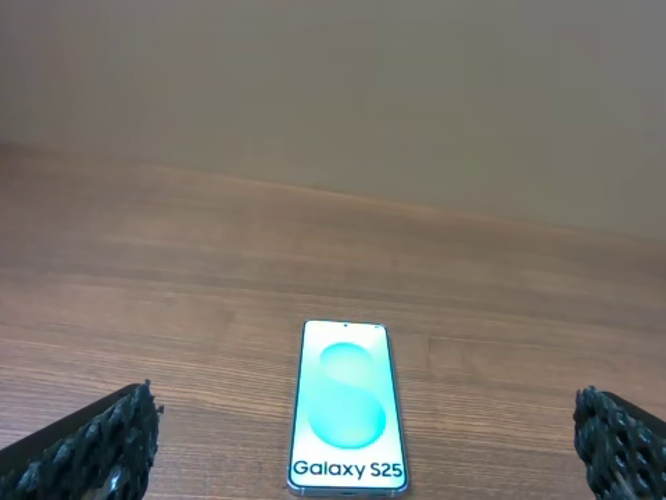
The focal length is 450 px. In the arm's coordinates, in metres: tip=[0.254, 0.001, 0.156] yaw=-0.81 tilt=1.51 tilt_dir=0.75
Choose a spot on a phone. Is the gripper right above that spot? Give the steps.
Phone: pixel (348, 446)
Where the gripper would land: below the image
Gap right in the image ≈ 0.010 m
Gap up in the image ≈ 0.113 m
Image right, in the arm's axes = (cos(yaw), sin(yaw)) = (cos(-0.81), sin(-0.81)) = (0.689, -0.724)
Image up, in the arm's axes = (-sin(yaw), cos(yaw)) = (0.724, 0.689)
Move = gap right × image right + gap up × image up = 0.010 × (0.689, -0.724) + 0.113 × (0.724, 0.689) = (0.089, 0.071) m
New position = tip + move = (0.254, 0.001) + (0.089, 0.071) = (0.343, 0.072) m
Length of the move = √(0.089² + 0.071²) = 0.114 m
Lined up (within 0.02 m)? 0.114 ≥ 0.02, so no
